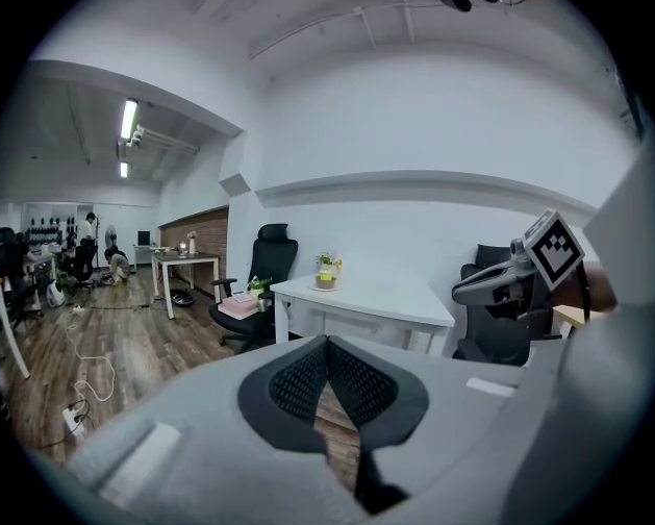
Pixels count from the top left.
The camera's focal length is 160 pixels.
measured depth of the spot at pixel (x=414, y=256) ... 101 cm
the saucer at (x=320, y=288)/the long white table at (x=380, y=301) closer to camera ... the long white table
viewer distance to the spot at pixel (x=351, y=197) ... 117 cm
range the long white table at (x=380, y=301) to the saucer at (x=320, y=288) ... 30 cm
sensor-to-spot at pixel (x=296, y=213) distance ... 139 cm
